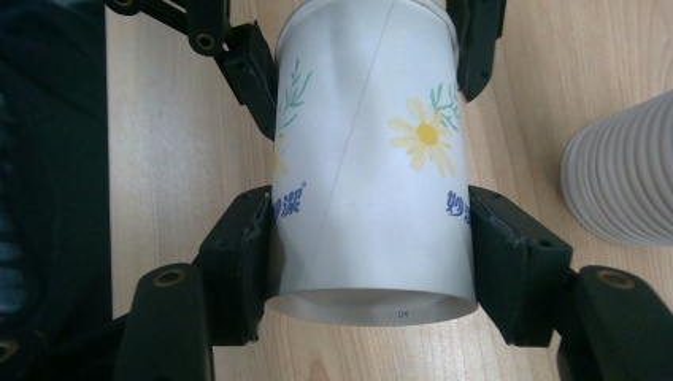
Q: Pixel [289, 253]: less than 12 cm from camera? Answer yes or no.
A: yes
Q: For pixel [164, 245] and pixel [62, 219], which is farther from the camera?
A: Of the two, pixel [164, 245] and pixel [62, 219], the farther is pixel [62, 219].
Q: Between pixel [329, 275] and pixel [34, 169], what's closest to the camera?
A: Looking at pixel [329, 275] and pixel [34, 169], the camera sits closer to pixel [329, 275].
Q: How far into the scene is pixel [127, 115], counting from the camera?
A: From where the picture was taken, pixel [127, 115] is about 19.3 cm away.
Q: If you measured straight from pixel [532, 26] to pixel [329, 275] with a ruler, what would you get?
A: The direct distance between pixel [532, 26] and pixel [329, 275] works out to 21.8 cm.
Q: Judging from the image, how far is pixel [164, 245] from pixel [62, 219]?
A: A string stretched from pixel [164, 245] to pixel [62, 219] would measure 8.7 cm.
